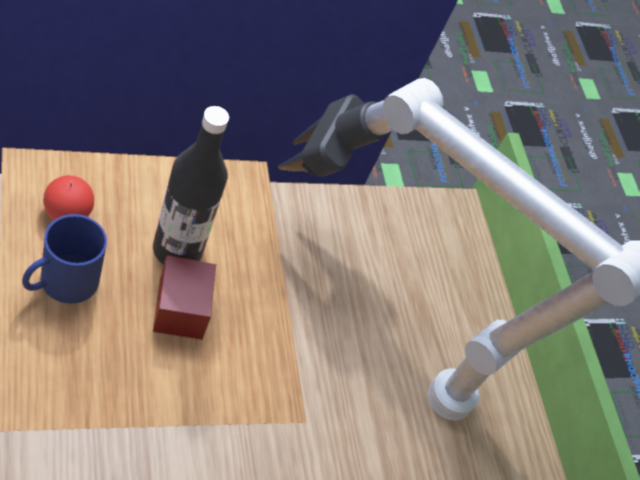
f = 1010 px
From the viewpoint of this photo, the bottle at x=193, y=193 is 134 cm away.
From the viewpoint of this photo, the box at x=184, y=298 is 139 cm away.
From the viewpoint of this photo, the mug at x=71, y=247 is 143 cm away.
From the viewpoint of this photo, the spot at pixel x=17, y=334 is 136 cm away.
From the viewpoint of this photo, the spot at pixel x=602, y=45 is 310 cm away.
